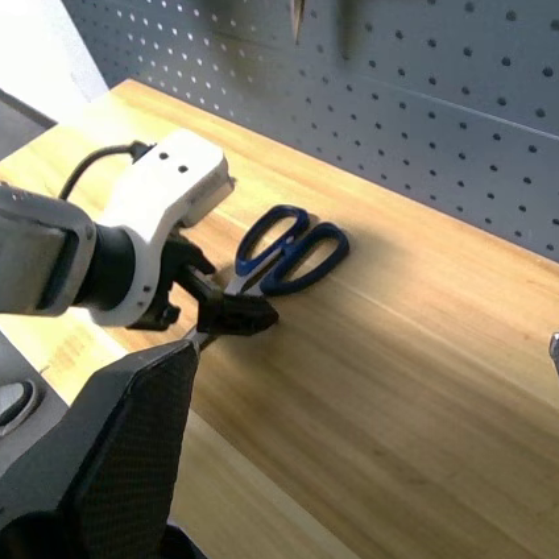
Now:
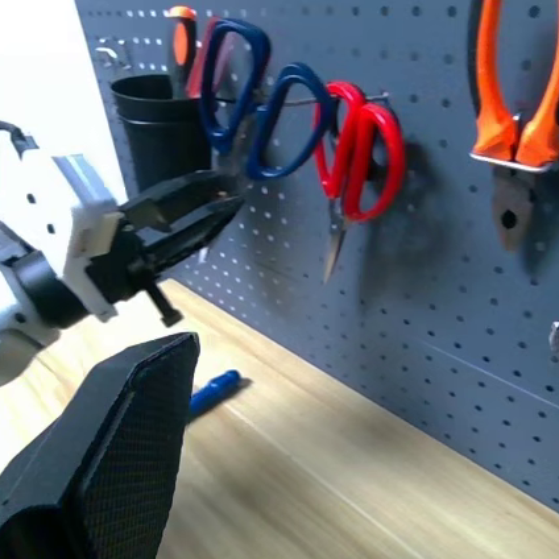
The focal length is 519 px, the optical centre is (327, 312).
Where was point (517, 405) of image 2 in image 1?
[540, 155]
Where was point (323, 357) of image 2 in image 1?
[312, 140]
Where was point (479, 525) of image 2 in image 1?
[499, 296]
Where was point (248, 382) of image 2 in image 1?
[233, 182]
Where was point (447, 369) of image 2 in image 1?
[455, 126]
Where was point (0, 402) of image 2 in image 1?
out of view
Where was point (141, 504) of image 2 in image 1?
on the gripper
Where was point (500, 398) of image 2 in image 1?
[520, 151]
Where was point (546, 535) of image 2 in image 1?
out of view
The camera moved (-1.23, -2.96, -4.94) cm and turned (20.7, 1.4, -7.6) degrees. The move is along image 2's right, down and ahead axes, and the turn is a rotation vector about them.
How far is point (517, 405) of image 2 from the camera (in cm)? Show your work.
Match in image 1: (540, 155)
Lens distortion: small
Corrected for the turn = (540, 155) rotated by (-20.7, -1.4, 7.6) degrees = (525, 374)
Shift in y = 374 - 405 = -31 px
Pixels from centre = 374 - 312 = 62 px
Depth = (focal length · move down - pixels from centre · move ahead) / shift = (519 · (-2.96) - 62 · (-4.94)) / (-31) = (-1536.24 - (-306.28)) / (-31) = -1229.96 / (-31) = 39.7 cm
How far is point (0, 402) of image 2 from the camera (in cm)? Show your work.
Match in image 1: out of view, so can't triangulate
Depth by eye ≈ 53.4 cm
